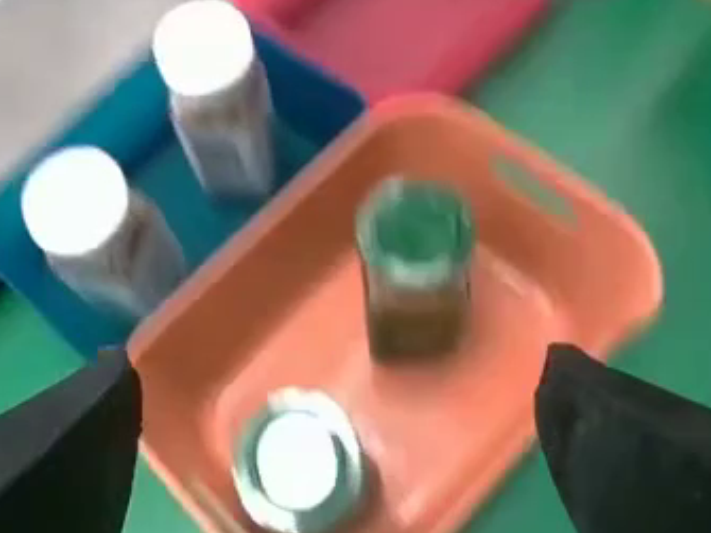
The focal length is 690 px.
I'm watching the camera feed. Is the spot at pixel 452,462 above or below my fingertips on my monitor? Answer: Below
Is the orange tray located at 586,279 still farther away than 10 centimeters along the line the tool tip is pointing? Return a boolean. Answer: True
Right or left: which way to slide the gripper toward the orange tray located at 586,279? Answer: Right
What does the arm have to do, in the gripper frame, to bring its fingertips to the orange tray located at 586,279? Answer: 13.5 centimeters right, 6.0 centimeters down, 20.3 centimeters forward
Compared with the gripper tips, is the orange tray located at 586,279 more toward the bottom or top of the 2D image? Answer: Top
